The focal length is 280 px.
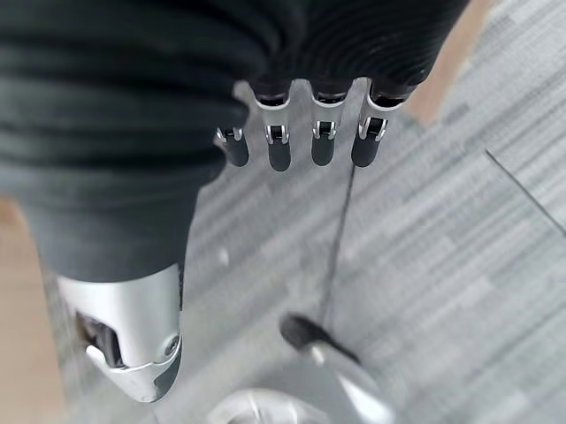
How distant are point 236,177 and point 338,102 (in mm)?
521

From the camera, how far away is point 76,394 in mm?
639

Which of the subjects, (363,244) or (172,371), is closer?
(172,371)

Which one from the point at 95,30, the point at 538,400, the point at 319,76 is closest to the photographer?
the point at 95,30

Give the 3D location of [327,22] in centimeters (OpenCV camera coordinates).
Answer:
(1.4, -4.9, 6.8)

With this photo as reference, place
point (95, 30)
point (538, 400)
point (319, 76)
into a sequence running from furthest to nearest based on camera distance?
point (538, 400), point (319, 76), point (95, 30)

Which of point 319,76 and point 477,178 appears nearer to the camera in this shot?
point 319,76

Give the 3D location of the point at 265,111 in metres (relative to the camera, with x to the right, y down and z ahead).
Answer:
(-0.001, -0.063, 0.156)

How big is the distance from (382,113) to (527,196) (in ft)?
2.078

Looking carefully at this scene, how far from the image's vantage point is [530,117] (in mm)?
574

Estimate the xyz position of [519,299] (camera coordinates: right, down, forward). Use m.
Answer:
(0.489, 0.145, 0.539)

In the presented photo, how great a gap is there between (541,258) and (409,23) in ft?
2.295

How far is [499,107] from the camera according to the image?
0.585m

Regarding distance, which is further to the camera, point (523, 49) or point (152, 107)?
point (523, 49)

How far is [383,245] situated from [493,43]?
506 mm

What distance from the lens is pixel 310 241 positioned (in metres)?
0.615

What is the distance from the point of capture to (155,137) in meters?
0.055

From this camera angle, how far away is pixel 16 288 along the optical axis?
603 millimetres

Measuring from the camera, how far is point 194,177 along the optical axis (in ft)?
0.218

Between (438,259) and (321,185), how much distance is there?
0.930 ft

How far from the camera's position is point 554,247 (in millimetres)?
543

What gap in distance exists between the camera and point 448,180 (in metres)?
0.584

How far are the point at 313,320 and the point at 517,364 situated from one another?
0.392 meters
